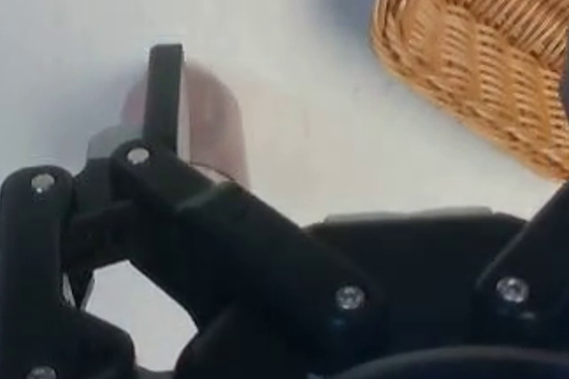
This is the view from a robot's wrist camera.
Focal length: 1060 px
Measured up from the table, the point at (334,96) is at zero centimetres.
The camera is forty-nine centimetres above the table.
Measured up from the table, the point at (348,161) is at zero centimetres.
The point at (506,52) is two centimetres above the table.
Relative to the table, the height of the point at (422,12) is three centimetres.
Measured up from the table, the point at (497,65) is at three centimetres.
